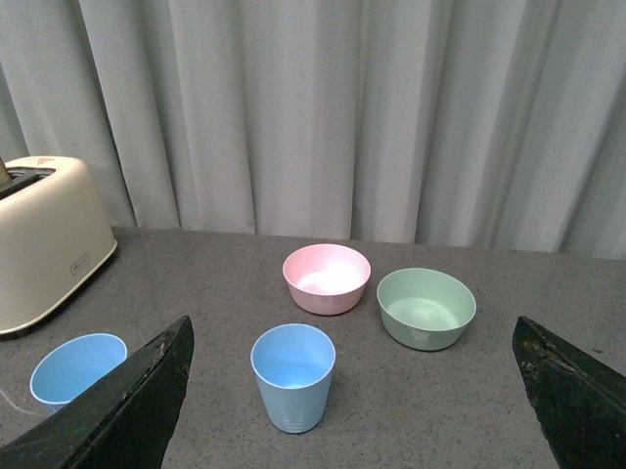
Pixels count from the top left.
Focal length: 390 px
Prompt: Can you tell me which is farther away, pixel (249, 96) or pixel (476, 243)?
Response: Pixel (476, 243).

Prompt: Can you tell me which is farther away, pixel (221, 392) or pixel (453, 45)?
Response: Pixel (453, 45).

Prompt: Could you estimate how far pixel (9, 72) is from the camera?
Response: 58.2 cm.

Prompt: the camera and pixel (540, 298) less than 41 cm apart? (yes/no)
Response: No.

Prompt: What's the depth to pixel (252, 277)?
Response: 59.2 cm.

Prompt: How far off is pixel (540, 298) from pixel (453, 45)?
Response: 38.1 cm.

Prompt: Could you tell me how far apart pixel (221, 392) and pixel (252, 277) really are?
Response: 20.7 cm.

